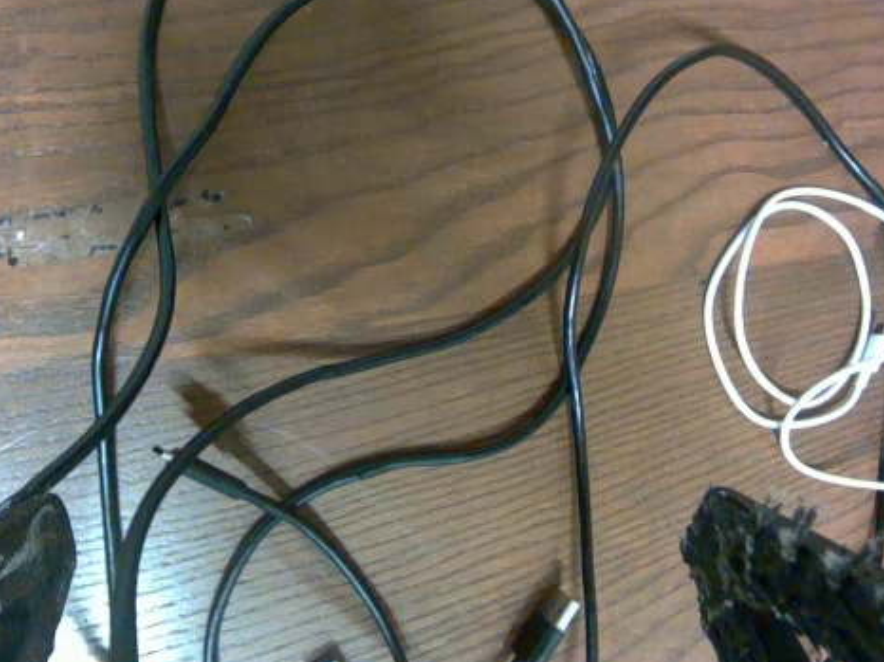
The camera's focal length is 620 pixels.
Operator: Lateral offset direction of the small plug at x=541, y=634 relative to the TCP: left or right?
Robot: right
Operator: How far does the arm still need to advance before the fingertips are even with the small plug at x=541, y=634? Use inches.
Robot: 3.7 inches
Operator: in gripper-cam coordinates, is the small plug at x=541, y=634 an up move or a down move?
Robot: down
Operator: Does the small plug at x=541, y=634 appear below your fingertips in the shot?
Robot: yes
